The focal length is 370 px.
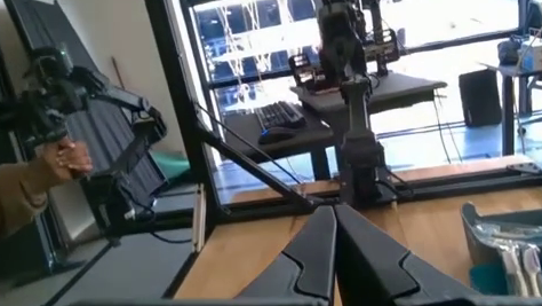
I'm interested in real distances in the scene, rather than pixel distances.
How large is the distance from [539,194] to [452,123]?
3.17 meters

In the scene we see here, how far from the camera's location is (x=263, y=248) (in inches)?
29.59

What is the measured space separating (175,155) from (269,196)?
9.897 ft

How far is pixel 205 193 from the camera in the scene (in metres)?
0.86

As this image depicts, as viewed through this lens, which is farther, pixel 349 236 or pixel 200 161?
pixel 200 161

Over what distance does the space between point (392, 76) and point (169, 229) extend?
1115 mm

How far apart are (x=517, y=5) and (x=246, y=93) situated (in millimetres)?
2652

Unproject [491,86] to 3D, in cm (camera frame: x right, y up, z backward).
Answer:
(205.1, 61.9, -328.2)

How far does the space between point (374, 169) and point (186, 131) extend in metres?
0.42

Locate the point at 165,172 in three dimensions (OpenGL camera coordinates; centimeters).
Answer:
(-99.4, -18.5, -362.0)

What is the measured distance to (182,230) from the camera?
94.3 cm

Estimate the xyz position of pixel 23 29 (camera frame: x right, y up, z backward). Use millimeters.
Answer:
(-1555, 779, -2471)

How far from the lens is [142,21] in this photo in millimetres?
3489

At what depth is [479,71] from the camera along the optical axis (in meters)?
3.30

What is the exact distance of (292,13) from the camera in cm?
347.6

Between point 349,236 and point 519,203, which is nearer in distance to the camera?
point 349,236

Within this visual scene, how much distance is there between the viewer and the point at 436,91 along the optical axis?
4.132 feet

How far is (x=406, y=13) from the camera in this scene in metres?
3.38

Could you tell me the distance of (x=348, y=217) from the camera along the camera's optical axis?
9.3 centimetres

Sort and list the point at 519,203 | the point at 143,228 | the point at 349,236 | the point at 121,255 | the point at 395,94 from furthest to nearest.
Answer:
the point at 121,255, the point at 395,94, the point at 143,228, the point at 519,203, the point at 349,236

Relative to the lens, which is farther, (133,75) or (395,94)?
(133,75)

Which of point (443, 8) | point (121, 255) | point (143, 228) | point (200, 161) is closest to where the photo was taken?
point (200, 161)

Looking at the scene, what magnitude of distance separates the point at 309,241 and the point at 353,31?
60.0cm
